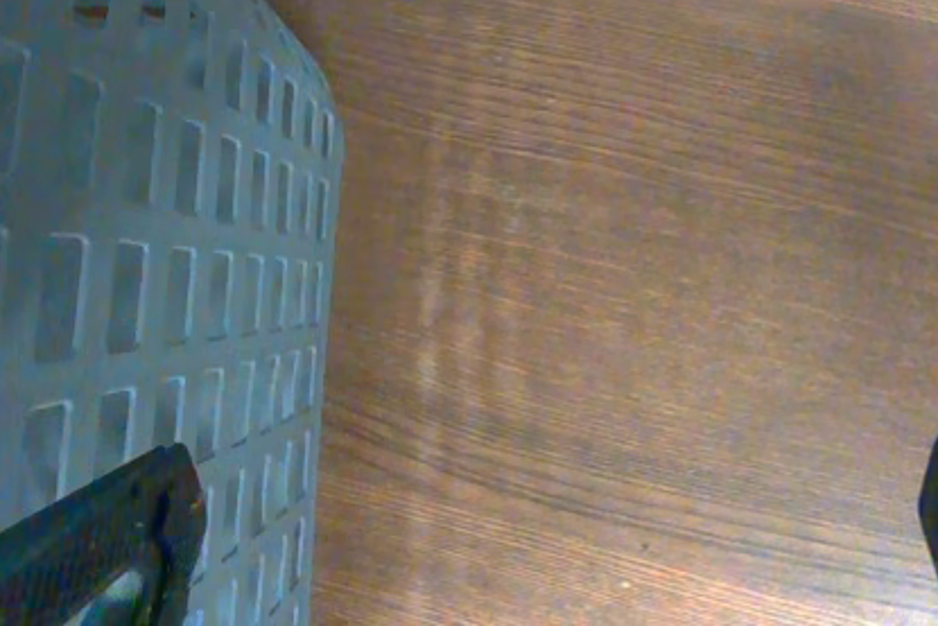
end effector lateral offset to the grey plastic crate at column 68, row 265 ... left: 11 cm
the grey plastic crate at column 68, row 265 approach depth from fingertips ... 7 cm
